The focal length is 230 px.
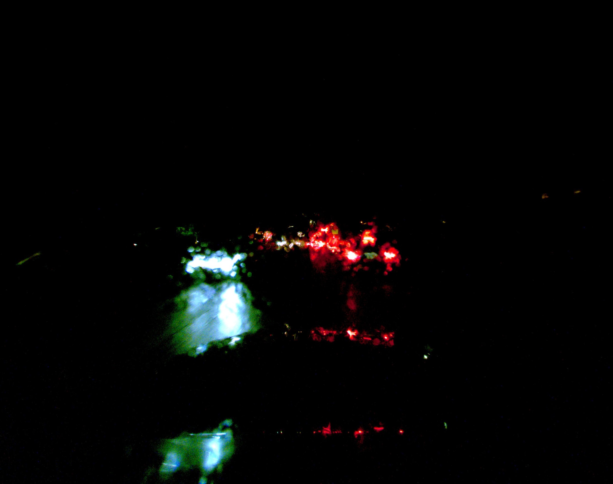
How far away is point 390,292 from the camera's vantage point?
6689 mm

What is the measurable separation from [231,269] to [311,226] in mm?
54070

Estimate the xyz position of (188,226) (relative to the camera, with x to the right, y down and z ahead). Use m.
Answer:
(-26.86, -2.95, 50.27)

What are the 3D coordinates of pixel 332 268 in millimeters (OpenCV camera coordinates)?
(1181, 1518, 12698)

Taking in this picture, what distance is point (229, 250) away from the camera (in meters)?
12.9

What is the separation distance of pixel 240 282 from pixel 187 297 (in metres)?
2.43

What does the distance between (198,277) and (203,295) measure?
13.0ft

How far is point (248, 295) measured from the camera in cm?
675

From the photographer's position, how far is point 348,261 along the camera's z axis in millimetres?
9562

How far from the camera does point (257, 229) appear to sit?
5896cm

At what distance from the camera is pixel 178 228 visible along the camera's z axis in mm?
49211

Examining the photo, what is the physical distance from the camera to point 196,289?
7574mm

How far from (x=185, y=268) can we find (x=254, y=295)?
8894 mm

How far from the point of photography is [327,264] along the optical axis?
572 inches

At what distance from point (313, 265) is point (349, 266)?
5435 millimetres

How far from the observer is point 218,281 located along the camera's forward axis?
10.4m

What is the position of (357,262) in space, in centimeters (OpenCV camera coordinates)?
(190, 88, 926)
